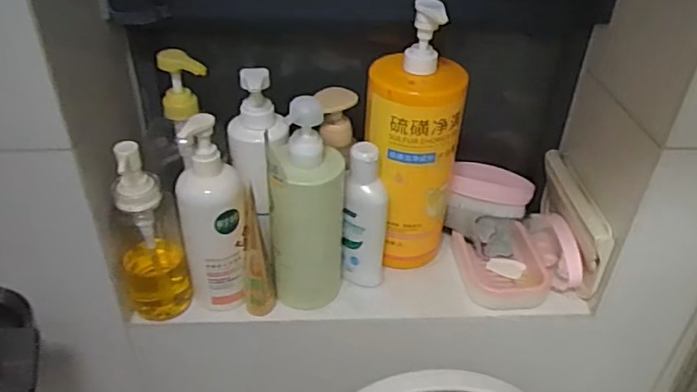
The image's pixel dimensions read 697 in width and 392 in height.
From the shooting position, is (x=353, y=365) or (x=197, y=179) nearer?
(x=197, y=179)

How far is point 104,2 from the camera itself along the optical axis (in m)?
0.563

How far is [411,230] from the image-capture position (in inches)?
26.13

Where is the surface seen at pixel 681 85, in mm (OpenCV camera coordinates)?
(295, -98, 500)

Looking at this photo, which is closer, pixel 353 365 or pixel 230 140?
pixel 230 140

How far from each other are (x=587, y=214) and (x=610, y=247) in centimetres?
5.6

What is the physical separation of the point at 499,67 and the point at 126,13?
52.5 cm

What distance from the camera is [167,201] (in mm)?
585

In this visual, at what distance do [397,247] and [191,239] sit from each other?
0.777 feet

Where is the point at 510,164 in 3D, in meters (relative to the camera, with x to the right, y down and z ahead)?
(0.237, -0.047, 0.827)

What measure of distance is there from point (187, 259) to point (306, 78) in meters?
0.271

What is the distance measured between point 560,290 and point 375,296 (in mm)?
219

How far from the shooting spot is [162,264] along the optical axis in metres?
0.613

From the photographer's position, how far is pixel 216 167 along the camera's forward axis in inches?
22.22

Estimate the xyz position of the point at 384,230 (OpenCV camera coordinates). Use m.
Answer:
(0.042, 0.040, 0.651)

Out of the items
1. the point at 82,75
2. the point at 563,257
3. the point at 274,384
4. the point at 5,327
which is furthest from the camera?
the point at 274,384

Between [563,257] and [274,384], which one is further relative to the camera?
[274,384]

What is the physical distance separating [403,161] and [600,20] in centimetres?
27.1

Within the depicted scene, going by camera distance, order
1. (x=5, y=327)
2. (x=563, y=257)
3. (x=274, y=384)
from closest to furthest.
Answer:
1. (x=5, y=327)
2. (x=563, y=257)
3. (x=274, y=384)

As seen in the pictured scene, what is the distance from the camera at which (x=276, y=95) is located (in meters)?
0.683

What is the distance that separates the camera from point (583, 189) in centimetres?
66.9

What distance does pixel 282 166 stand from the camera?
0.554 metres

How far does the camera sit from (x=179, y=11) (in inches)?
23.06
